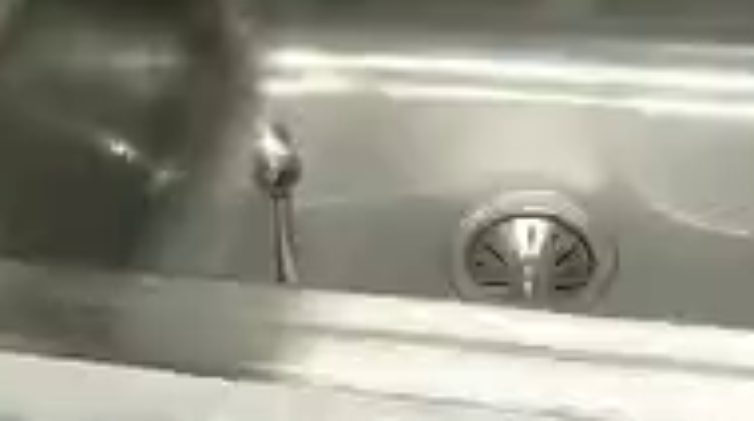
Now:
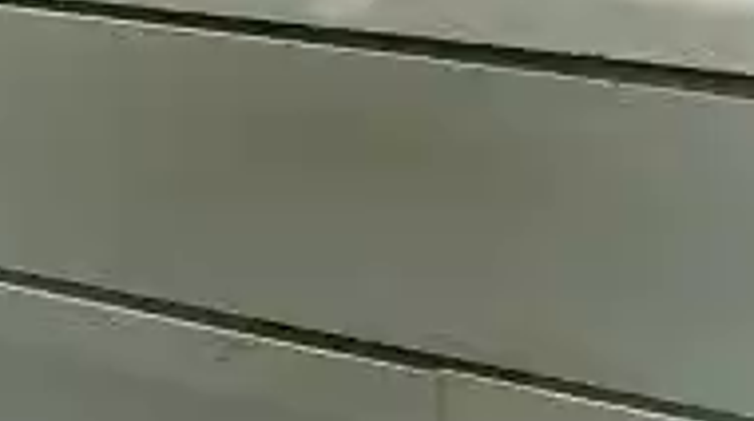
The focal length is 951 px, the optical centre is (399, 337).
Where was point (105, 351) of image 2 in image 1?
out of view
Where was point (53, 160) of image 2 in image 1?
out of view
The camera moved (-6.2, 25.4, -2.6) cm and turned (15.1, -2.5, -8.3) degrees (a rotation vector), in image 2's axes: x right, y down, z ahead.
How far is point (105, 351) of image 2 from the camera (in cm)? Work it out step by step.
Match in image 1: out of view, so can't triangulate
Estimated depth ≈ 54.2 cm
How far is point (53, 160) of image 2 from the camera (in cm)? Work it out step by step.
Match in image 1: out of view, so can't triangulate
Estimated depth ≈ 45.6 cm
